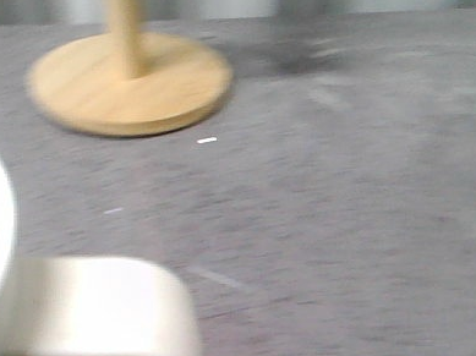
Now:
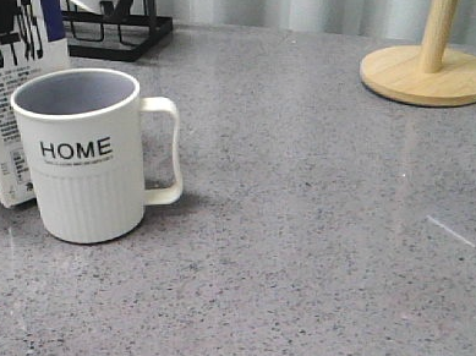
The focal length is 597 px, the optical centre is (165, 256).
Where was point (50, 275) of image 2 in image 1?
out of view
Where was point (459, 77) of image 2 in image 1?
[176, 79]
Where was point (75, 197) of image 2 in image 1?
out of view
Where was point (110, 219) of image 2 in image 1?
out of view
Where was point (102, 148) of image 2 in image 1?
out of view
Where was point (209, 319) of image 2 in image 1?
out of view
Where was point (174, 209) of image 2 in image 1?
out of view
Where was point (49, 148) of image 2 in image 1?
out of view
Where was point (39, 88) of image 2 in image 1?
out of view
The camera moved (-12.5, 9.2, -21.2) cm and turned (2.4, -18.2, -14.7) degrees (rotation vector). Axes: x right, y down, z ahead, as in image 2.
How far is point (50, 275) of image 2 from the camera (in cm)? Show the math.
In image 1: out of view, so can't triangulate
Estimated depth ≈ 38.3 cm
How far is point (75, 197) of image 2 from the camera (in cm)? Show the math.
In image 1: out of view, so can't triangulate
Estimated depth ≈ 37.8 cm
